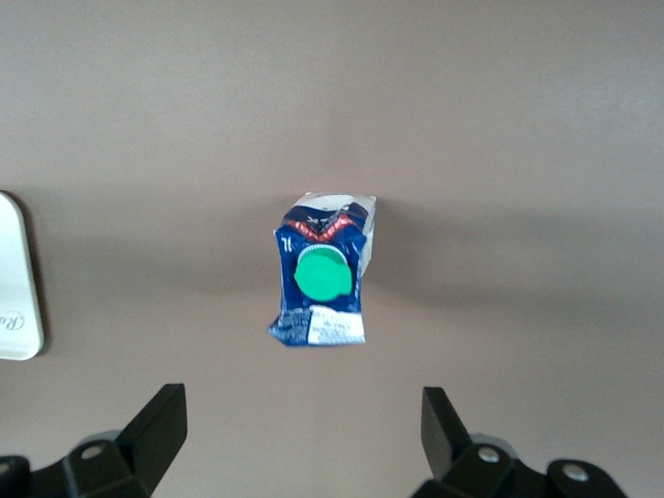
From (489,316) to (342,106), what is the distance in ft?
0.900

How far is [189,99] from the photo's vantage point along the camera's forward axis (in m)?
0.414

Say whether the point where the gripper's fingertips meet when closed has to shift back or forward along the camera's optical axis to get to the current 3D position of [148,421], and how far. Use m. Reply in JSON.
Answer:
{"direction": "back", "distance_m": 0.042}

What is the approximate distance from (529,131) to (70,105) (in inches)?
18.85

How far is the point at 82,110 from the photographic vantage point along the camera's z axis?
430mm

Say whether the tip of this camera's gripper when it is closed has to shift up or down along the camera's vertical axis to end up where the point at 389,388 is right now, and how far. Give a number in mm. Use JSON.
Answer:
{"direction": "down", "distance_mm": 106}

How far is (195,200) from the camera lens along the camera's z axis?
0.443 meters

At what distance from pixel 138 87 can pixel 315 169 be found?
20.5cm

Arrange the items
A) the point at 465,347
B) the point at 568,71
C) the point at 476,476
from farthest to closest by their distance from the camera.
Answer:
the point at 465,347, the point at 568,71, the point at 476,476

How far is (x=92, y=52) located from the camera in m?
0.412

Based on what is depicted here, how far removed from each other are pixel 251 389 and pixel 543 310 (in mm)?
355

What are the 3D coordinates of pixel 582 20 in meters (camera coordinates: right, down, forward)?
(0.222, -0.207, 0.357)

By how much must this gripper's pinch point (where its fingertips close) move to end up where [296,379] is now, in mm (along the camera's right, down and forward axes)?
(-36, 98, 328)

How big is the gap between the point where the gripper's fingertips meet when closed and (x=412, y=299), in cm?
29.9

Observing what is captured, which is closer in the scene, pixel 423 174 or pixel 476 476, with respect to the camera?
pixel 476 476

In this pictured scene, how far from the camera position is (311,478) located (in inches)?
20.93

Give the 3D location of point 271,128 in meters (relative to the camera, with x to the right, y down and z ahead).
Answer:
(-0.065, -0.126, 0.413)

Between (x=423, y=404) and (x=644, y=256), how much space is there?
0.390m

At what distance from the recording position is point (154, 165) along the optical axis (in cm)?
43.7

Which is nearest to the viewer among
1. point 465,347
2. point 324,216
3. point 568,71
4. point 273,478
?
point 324,216

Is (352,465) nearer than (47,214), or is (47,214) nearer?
(47,214)

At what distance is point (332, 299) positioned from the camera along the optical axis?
0.249 m

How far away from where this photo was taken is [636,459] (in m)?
0.469

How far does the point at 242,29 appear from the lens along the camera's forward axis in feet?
1.280

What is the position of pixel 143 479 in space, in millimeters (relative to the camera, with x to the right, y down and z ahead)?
(-56, 67, 117)

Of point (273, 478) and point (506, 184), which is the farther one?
point (273, 478)

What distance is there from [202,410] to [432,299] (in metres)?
0.329
